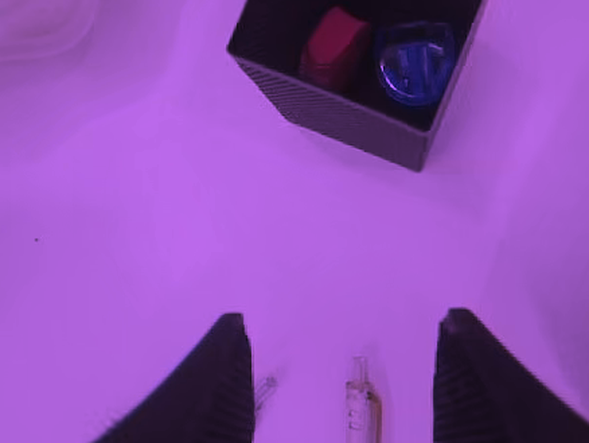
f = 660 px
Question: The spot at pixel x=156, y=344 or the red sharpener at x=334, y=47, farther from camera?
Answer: The spot at pixel x=156, y=344.

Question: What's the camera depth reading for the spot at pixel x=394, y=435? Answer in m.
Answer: 0.307 m.

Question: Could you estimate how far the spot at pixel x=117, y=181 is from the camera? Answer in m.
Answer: 0.333 m.

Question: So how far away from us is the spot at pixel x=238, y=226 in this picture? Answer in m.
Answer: 0.322 m.

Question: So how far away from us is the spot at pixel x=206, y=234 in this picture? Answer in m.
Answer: 0.325 m.

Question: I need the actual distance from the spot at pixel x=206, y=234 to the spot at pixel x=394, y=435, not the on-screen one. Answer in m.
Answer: 0.129 m.

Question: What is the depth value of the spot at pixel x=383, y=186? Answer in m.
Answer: 0.311 m.

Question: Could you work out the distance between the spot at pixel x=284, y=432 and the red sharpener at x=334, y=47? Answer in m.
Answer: 0.178 m.

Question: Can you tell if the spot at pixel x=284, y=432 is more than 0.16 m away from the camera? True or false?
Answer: True.

